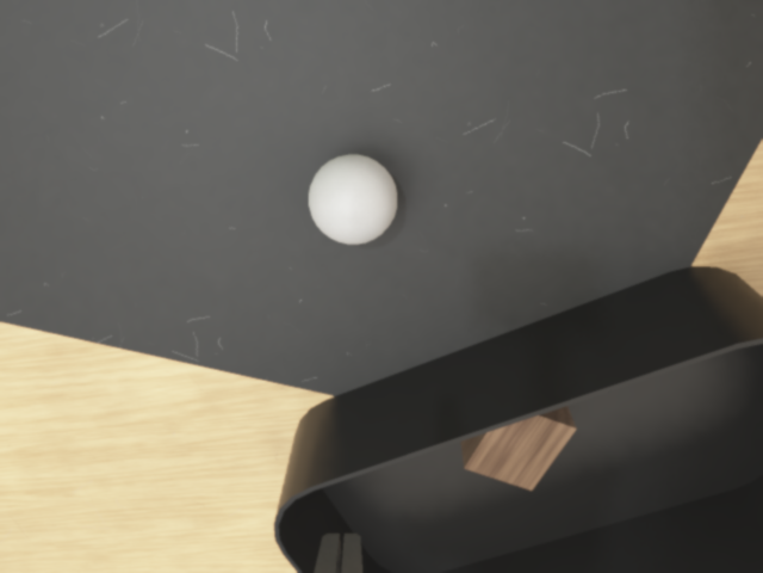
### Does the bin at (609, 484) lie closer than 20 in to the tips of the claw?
yes

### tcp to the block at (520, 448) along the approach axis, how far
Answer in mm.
roughly 154 mm

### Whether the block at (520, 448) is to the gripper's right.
yes

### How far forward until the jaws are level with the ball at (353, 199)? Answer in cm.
roughly 15.4 cm

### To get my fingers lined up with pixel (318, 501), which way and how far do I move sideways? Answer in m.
left 0.033 m

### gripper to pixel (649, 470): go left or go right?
right

